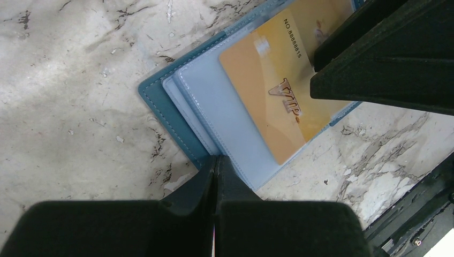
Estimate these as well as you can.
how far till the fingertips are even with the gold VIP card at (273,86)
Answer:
Looks like 1.2 in.
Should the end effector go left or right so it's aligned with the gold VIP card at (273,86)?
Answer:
My answer: right.
